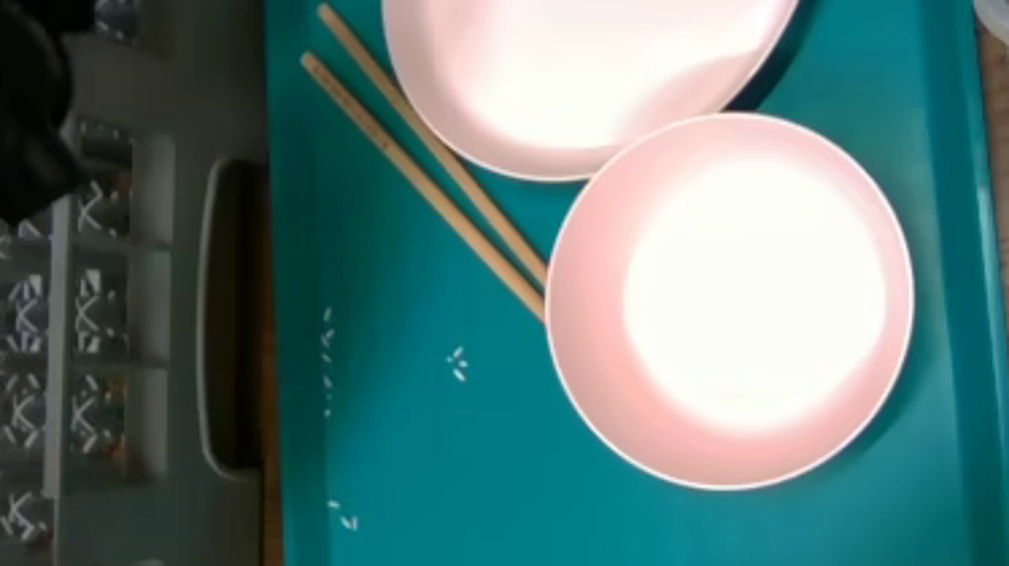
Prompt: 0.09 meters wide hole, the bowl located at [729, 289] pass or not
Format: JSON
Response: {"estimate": false}

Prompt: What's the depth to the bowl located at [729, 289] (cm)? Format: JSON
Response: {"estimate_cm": 31.9}

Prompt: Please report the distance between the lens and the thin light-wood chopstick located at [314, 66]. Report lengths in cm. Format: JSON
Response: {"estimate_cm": 41.8}

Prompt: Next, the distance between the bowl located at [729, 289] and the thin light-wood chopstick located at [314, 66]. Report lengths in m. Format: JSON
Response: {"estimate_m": 0.233}

